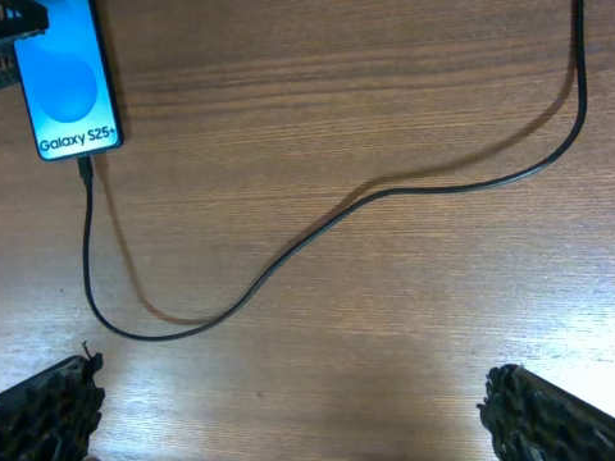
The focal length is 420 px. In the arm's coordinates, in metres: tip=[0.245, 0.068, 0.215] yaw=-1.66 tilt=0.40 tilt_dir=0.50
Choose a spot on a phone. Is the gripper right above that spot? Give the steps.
Phone: at (60, 56)
Going straight down, the gripper lands at: (367, 247)
Offset right in the image ≈ -0.257 m
Offset up in the image ≈ 0.155 m
Image right, in the arm's axes = (cos(yaw), sin(yaw)) = (cos(-1.66), sin(-1.66)) = (-0.089, -0.996)
Image up, in the arm's axes = (-sin(yaw), cos(yaw)) = (0.996, -0.089)
Move = offset right × image right + offset up × image up = -0.257 × (-0.089, -0.996) + 0.155 × (0.996, -0.089) = (0.177, 0.242) m
Goal = tip + move = (0.245, 0.068) + (0.177, 0.242) = (0.422, 0.310) m
Length of the move = √(0.177² + 0.242²) = 0.300 m
Lined up (within 0.02 m)? 0.300 ≥ 0.02, so no
